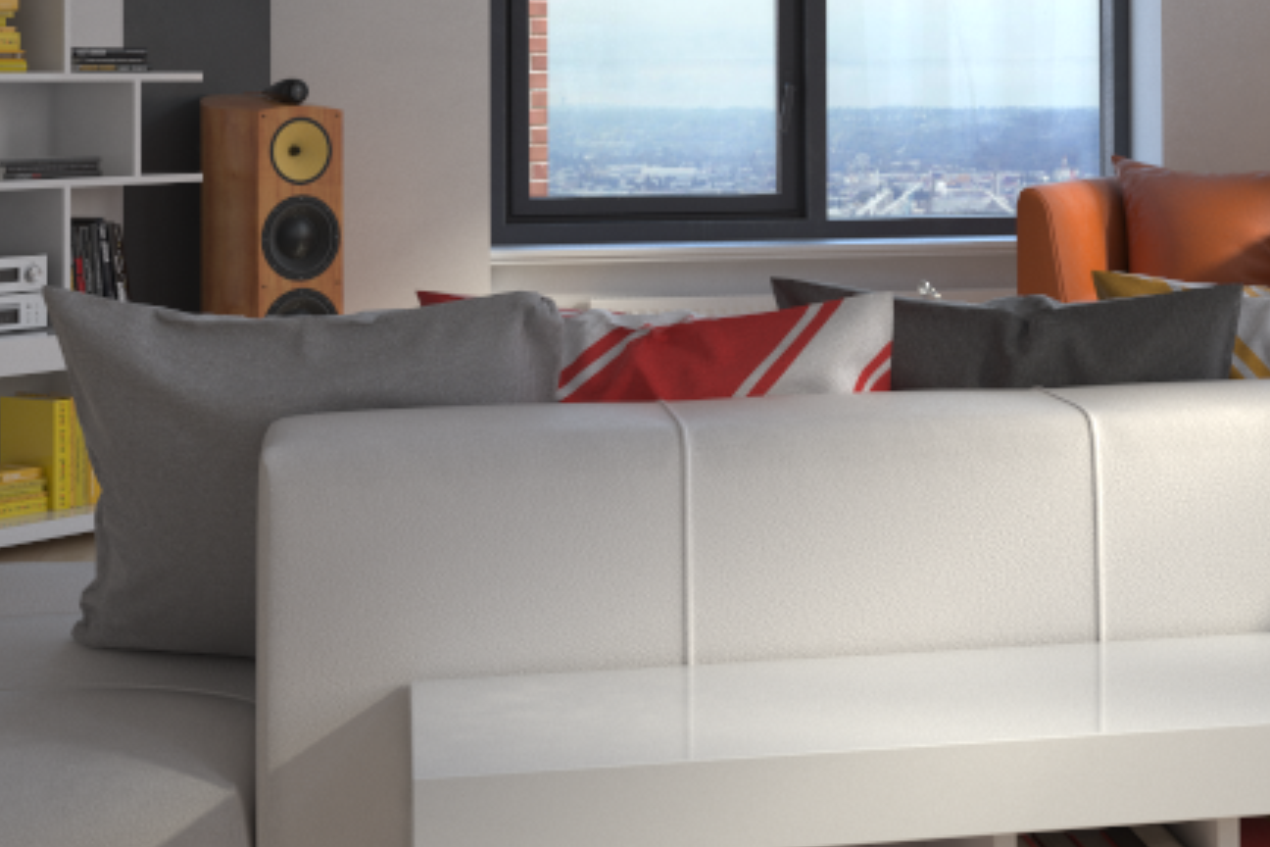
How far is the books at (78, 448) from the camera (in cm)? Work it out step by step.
Endpoints: (60, 400), (91, 509)
Real size ≈ 27.1 cm
Size in the image = √((91 − 60)² + (509 − 400)²) = 113 px
Focal length ≈ 2610 px
Distance from the camera = focal length × real size ÷ size in the image = 2610 × 27.1 ÷ 113 = 625.9 cm
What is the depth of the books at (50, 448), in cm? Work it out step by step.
Endpoints: (55, 397), (56, 512)
Real size ≈ 27.3 cm
Size in the image = √((56 − 55)² + (512 − 397)²) = 115 px
Distance from the camera = focal length × real size ÷ size in the image = 2610 × 27.3 ÷ 115 = 619.6 cm
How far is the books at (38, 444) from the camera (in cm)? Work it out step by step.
Endpoints: (53, 396), (53, 511)
Real size ≈ 27.3 cm
Size in the image = 511 − 396 = 115 px
Distance from the camera = focal length × real size ÷ size in the image = 2610 × 27.3 ÷ 115 = 619.6 cm
